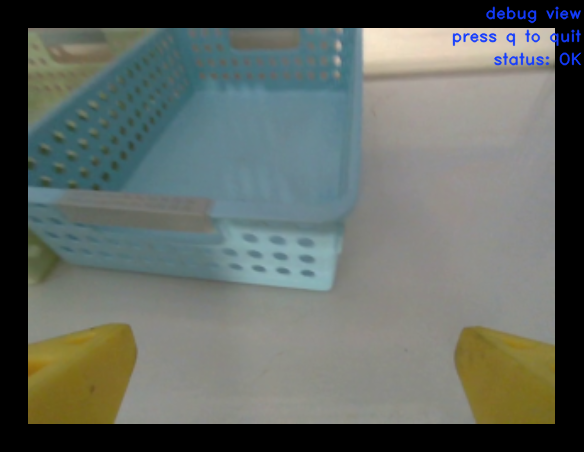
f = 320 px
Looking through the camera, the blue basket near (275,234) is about 15.4 cm away.
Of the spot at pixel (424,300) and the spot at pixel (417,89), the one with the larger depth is the spot at pixel (417,89).
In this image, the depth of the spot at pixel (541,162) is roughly 27.3 cm.
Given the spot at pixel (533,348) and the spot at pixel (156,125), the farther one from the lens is the spot at pixel (156,125).
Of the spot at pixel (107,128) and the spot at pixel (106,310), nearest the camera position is the spot at pixel (106,310).
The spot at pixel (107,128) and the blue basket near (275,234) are 20.0 cm apart.
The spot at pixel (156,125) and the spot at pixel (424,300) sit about 29.4 cm from each other.
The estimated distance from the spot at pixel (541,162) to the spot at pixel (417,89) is 16.3 cm.
